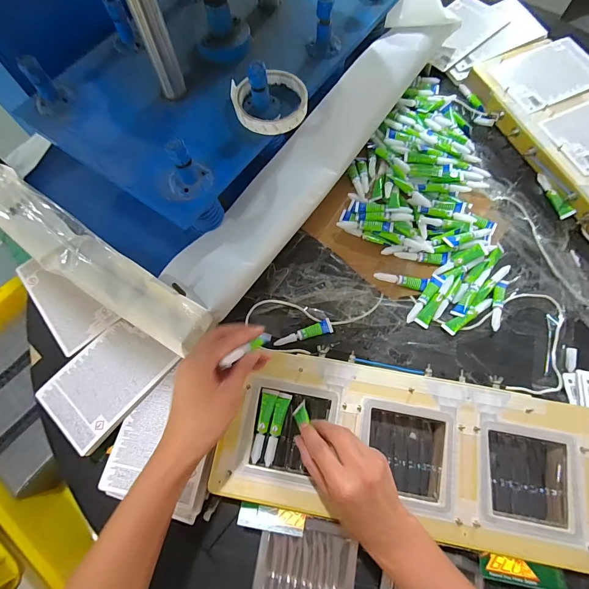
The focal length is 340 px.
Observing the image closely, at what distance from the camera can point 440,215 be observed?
19.72 inches

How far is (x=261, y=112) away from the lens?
0.413 m

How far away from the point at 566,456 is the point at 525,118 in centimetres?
49.9

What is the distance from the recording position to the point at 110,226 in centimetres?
44.5

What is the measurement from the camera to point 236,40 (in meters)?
0.446

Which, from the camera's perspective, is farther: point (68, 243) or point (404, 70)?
point (404, 70)

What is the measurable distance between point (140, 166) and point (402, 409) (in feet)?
1.377

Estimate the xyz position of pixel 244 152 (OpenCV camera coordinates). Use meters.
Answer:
(-0.059, -0.169, 0.409)

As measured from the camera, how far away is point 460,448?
0.392 metres

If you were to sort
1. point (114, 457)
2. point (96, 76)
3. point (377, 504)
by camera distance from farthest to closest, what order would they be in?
point (96, 76) → point (114, 457) → point (377, 504)

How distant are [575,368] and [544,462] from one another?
13.8cm

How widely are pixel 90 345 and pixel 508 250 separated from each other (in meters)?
0.618

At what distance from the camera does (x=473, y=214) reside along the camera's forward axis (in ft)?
1.683

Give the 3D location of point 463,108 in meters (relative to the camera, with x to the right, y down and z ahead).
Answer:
(0.295, -0.325, 0.599)

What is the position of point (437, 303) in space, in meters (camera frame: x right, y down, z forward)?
(0.199, 0.013, 0.475)

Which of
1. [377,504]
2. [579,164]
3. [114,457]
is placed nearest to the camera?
[377,504]

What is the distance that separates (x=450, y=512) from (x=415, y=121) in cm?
57.4

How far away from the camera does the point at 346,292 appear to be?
0.493 meters

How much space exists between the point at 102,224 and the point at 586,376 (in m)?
0.657

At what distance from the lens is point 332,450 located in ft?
1.066

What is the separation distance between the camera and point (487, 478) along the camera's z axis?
382mm

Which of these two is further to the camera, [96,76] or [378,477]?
[96,76]
